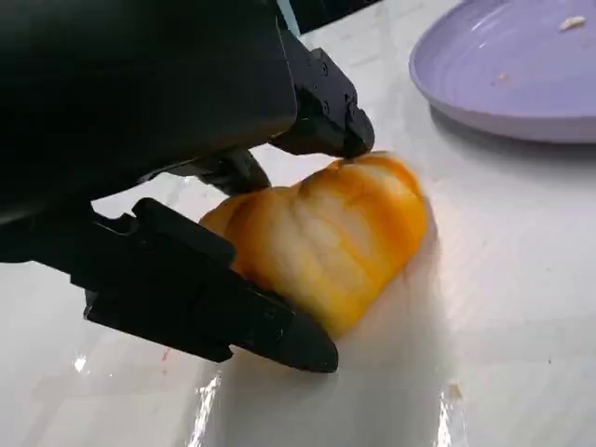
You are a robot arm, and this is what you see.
depth reading for the surface at (555, 103) (centimetres) ... 16.9
bread position in the image ... (326, 237)
line length the surface at (497, 304) to the surface at (372, 361) (centimetres) ... 4.5
